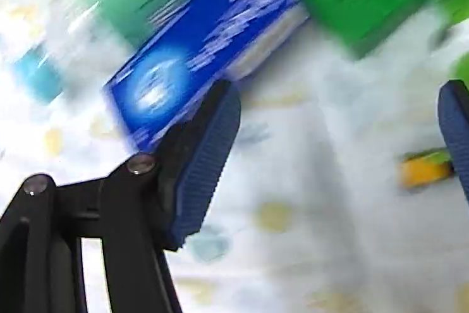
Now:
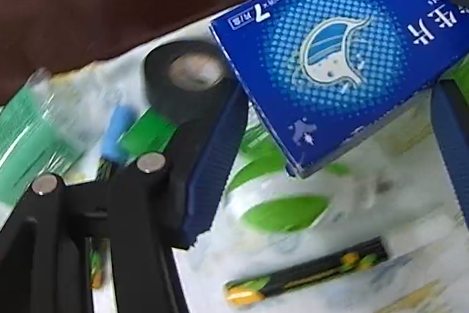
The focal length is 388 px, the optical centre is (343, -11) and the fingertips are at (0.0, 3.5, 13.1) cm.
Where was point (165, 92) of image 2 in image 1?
out of view
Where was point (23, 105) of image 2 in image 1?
out of view
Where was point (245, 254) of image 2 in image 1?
[419, 124]
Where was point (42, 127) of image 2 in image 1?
out of view
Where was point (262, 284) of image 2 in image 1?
[447, 157]
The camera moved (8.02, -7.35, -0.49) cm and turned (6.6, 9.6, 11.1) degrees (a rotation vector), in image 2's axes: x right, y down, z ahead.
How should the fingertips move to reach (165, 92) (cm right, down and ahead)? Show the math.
Match in image 1: out of view, so can't triangulate
Estimated depth ≈ 21.0 cm
Right of the camera ≈ -10.7 cm
Down from the camera ≈ 6.1 cm
Offset = (right, down, depth) − fingertips = (-10.7, 6.1, 21.0) − (0.0, 3.5, 13.1) = (-10.7, 2.6, 7.9) cm
Would closing now pinch that exact spot? no
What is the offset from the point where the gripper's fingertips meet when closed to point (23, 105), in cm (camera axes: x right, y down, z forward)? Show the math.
Match in image 1: out of view, so can't triangulate
Estimated depth ≈ 17.8 cm
Right of the camera ≈ -20.7 cm
Down from the camera ≈ 7.5 cm
Offset = (right, down, depth) − fingertips = (-20.7, 7.5, 17.8) − (0.0, 3.5, 13.1) = (-20.7, 4.0, 4.7) cm
Would closing now pinch that exact spot? no
